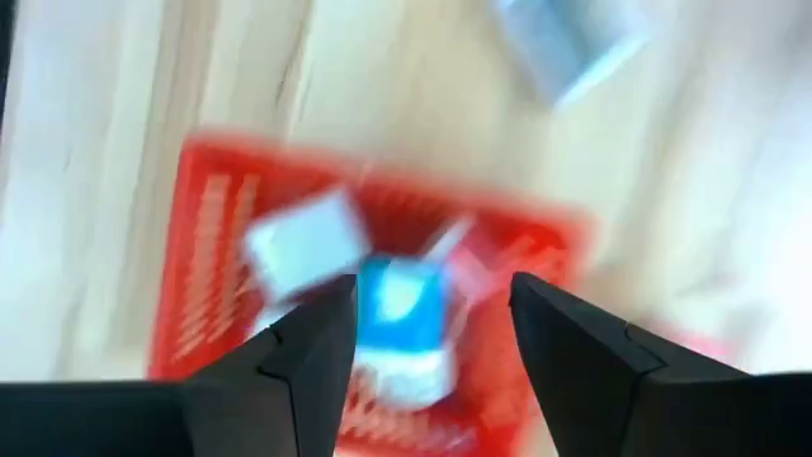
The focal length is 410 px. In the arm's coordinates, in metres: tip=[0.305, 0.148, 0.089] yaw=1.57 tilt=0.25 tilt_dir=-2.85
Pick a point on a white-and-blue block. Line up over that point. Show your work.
White-and-blue block: pixel (404, 310)
Spot straight below the gripper: (441, 249)
Error right in the image: about -0.014 m
Error up in the image: about -0.019 m
Image right, in the arm's axes = (cos(yaw), sin(yaw)) = (cos(1.57), sin(1.57)) = (0.001, 1.000)
Image up, in the arm's axes = (-sin(yaw), cos(yaw)) = (-1.000, 0.001)
Move = error right * image right + error up * image up = -0.014 * (0.001, 1.000) + (-0.019) * (-1.000, 0.001) = (0.019, -0.014) m
Goal = tip + move = (0.305, 0.148) + (0.019, -0.014) = (0.324, 0.134) m
Length of the move = sqrt(0.019^2 + (-0.014)^2) = 0.024 m
Lined up to begin with (within 0.02 m)? 0.024 >= 0.02, so no
